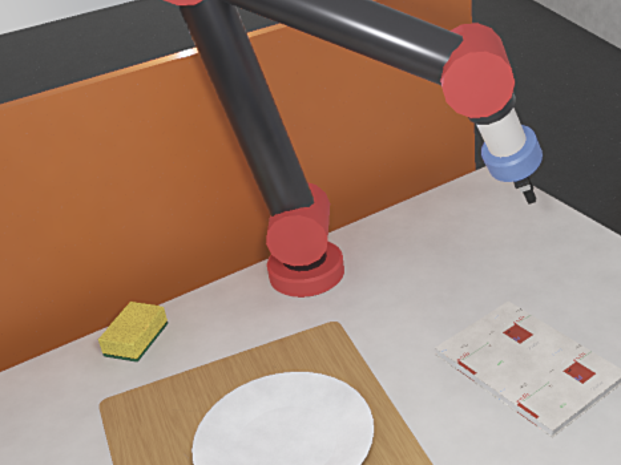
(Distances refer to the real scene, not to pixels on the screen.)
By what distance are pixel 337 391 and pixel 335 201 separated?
0.509 m

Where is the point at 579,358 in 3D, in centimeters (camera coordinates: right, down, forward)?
(36.9, 17.4, 118.2)

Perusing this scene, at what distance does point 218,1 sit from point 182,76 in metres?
0.211

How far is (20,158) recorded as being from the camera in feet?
4.246

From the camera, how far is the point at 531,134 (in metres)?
1.250

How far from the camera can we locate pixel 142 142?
137.6 cm

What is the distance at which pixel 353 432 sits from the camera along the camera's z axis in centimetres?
112.6

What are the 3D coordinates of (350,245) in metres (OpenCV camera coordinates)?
(0.068, 0.022, 1.506)

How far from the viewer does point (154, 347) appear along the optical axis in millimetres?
1345

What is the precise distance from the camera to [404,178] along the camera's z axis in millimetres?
1680

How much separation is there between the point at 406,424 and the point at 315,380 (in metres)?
0.143

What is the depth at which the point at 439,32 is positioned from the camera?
1.136m

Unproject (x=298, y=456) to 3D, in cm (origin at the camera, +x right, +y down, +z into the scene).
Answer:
(-1.4, 28.2, 111.6)

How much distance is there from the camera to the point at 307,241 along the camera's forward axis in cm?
134.8

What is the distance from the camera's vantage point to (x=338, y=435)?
1.135 metres
